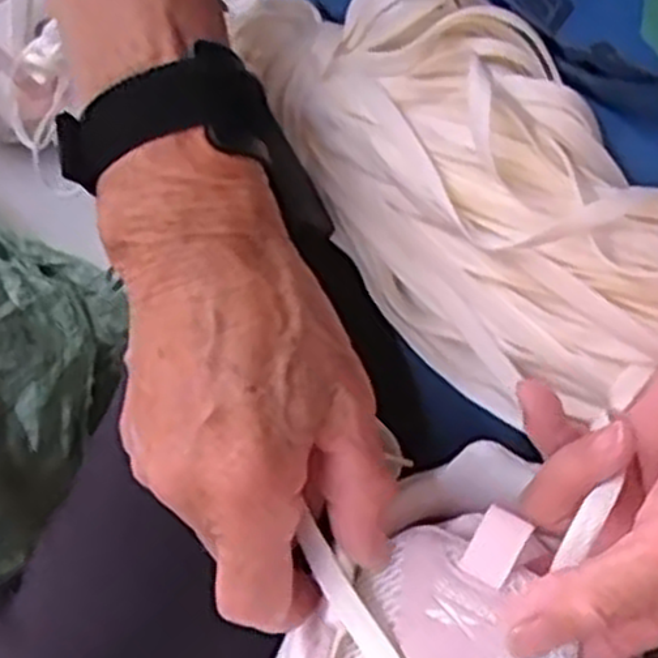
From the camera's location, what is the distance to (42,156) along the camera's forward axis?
844mm

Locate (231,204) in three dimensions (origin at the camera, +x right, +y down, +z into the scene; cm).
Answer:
(-2.8, -3.6, 28.9)

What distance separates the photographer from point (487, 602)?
11.42 inches

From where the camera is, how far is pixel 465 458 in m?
0.357

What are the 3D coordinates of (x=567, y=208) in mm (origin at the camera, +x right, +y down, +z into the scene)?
(78, -40, 319)

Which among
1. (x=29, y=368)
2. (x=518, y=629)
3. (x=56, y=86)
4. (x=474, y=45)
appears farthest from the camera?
(x=56, y=86)

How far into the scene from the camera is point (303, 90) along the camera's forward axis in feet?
1.175

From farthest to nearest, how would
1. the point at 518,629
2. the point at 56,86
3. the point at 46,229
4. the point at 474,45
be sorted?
1. the point at 46,229
2. the point at 56,86
3. the point at 474,45
4. the point at 518,629

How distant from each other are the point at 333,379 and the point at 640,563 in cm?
10.2

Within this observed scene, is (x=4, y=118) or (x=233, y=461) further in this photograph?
(x=4, y=118)

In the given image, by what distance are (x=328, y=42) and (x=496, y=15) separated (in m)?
0.060

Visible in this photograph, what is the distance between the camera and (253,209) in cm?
29.3

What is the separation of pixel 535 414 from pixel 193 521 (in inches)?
4.41

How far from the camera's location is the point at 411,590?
30.2 cm

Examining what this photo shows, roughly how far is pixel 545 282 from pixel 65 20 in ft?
0.582

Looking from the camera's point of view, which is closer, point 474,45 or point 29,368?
point 474,45

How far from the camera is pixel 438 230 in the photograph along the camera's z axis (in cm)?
34.1

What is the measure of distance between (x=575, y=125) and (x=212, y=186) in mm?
126

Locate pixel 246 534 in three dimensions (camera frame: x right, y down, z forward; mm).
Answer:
(-24, 59, 280)

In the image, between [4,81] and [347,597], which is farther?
[4,81]

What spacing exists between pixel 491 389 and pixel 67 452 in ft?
1.265

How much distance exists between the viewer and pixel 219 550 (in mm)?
286

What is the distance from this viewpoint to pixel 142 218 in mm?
294
